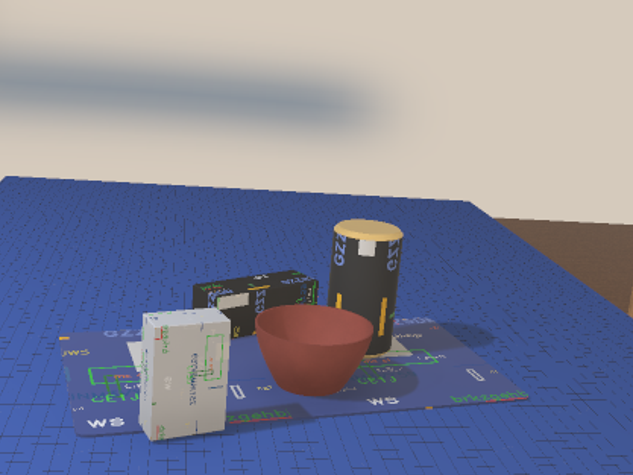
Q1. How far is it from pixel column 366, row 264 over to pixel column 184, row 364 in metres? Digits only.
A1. 0.227

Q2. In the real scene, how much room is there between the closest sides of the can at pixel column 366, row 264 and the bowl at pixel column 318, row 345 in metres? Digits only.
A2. 0.018

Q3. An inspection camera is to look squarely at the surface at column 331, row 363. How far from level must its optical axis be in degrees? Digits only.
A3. 18

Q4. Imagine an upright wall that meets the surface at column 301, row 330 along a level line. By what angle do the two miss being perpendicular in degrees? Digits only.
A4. 69

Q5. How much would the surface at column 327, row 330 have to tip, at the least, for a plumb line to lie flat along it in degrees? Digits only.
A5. 20

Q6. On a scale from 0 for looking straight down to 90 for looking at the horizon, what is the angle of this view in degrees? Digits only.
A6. 76

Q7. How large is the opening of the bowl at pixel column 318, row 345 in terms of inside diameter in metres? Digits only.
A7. 0.099

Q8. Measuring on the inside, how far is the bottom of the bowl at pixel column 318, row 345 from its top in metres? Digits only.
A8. 0.048

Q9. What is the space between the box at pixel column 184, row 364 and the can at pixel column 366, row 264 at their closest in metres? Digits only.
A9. 0.174

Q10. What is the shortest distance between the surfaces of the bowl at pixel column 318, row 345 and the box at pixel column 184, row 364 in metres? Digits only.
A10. 0.057

